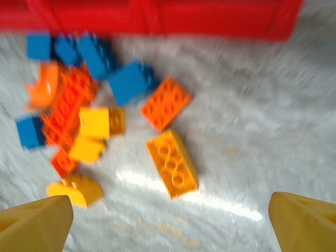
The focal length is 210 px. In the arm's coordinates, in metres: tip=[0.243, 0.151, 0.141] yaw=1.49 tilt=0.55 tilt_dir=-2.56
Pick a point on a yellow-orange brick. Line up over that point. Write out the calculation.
Yellow-orange brick: at (172, 163)
Spot straight below the gripper: (213, 157)
Offset right in the image ≈ -0.040 m
Offset up in the image ≈ -0.006 m
Image right, in the arm's axes = (cos(yaw), sin(yaw)) = (cos(1.49), sin(1.49)) = (0.081, 0.997)
Image up, in the arm's axes = (-sin(yaw), cos(yaw)) = (-0.997, 0.081)
Move = offset right × image right + offset up × image up = -0.040 × (0.081, 0.997) + (-0.006) × (-0.997, 0.081) = (0.003, -0.040) m
Goal = tip + move = (0.243, 0.151) + (0.003, -0.040) = (0.246, 0.111) m
Distance to move = √(0.003² + (-0.040)²) = 0.040 m
Lined up already (within 0.02 m)? 0.040 ≥ 0.02, so no
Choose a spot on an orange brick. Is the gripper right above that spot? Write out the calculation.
Orange brick: at (165, 110)
Spot straight below the gripper: (213, 157)
Offset right in the image ≈ -0.043 m
Offset up in the image ≈ 0.049 m
Image right, in the arm's axes = (cos(yaw), sin(yaw)) = (cos(1.49), sin(1.49)) = (0.081, 0.997)
Image up, in the arm's axes = (-sin(yaw), cos(yaw)) = (-0.997, 0.081)
Move = offset right × image right + offset up × image up = -0.043 × (0.081, 0.997) + 0.049 × (-0.997, 0.081) = (-0.052, -0.039) m
Goal = tip + move = (0.243, 0.151) + (-0.052, -0.039) = (0.191, 0.112) m
Distance to move = √((-0.052)² + (-0.039)²) = 0.065 m
Lined up (within 0.02 m)? 0.065 ≥ 0.02, so no
